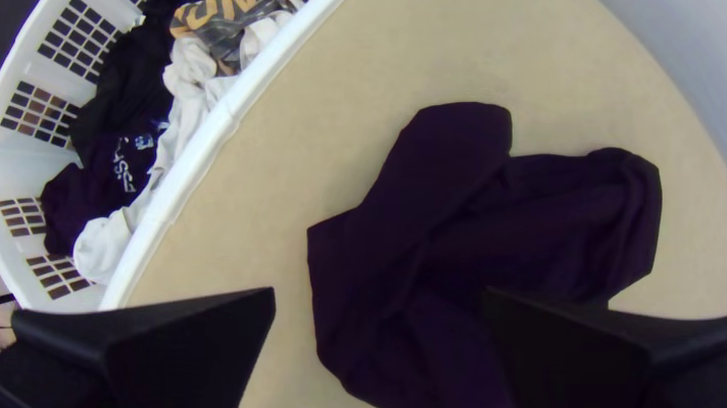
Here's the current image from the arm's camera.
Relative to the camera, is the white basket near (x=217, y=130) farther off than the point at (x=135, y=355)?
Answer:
Yes
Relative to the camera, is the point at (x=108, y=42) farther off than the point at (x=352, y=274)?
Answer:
Yes
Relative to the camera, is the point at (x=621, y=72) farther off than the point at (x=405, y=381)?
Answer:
Yes
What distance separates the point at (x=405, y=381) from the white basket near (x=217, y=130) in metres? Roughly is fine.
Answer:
0.23
